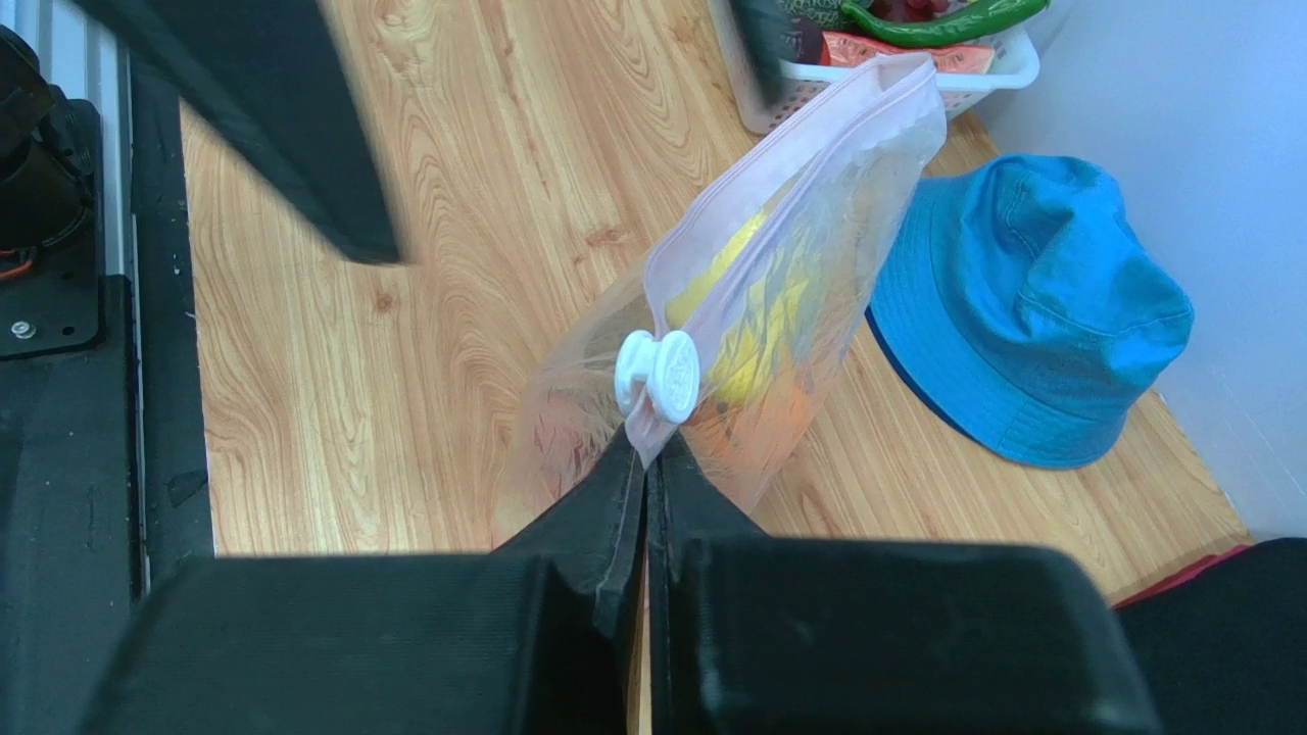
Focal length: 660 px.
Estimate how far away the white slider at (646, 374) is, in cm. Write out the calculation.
Real size ≈ 1.5 cm
Edges: (615, 372), (699, 379)
Apparent size = √((699 − 615)² + (379 − 372)²) = 84 px
Depth = focal length × real size / apparent size = 660 × 1.5 / 84 = 11.8 cm
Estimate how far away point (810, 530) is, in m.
0.442
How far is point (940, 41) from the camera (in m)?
0.558
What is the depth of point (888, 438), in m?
0.484
